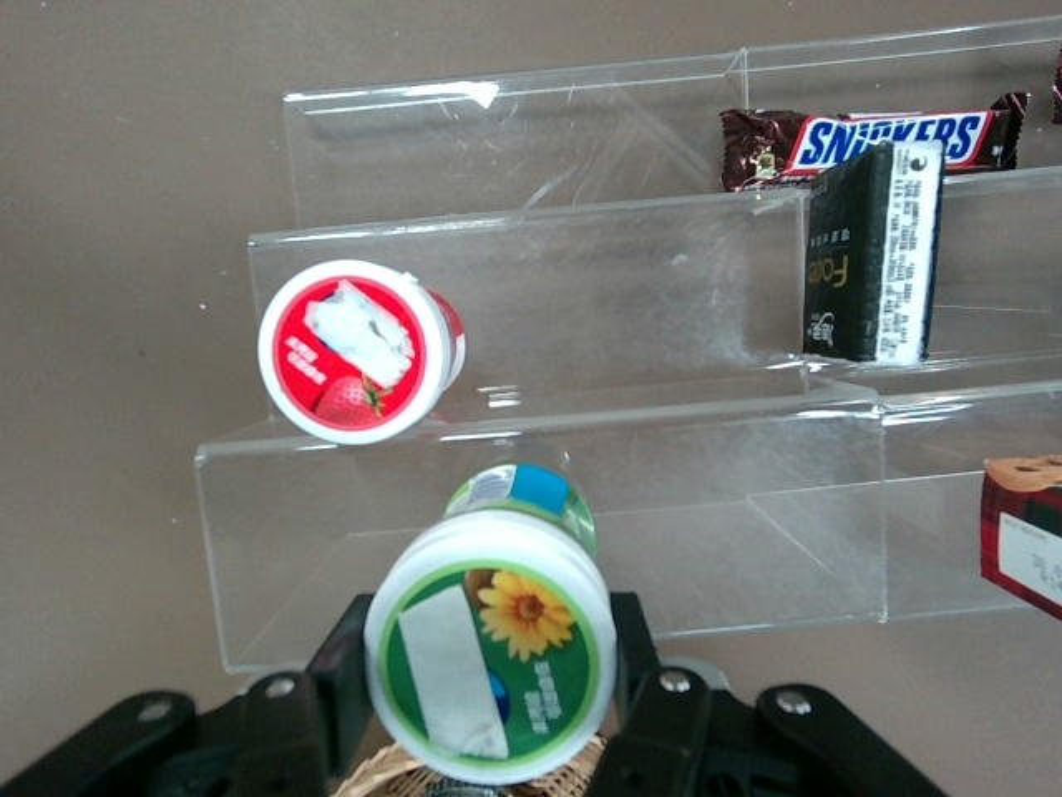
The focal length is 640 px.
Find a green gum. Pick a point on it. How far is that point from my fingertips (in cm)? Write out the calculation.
Where the fingertips would meet: at (498, 619), depth ≈ 15.5 cm
Green gum: at (493, 661), depth ≈ 12.8 cm
Ahead = object depth - fingertip depth = 12.8 - 15.5 = -2.7 cm
Right of the fingertips ≈ 0.1 cm
Down from the fingertips ≈ -0.1 cm
Straight-line distance = √(ahead² + right² + down²) = √((-2.7)² + 0.1² + (-0.1)²) = 2.7 cm
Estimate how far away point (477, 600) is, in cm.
12.7
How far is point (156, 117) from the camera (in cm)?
34.4
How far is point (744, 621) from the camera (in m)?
0.224
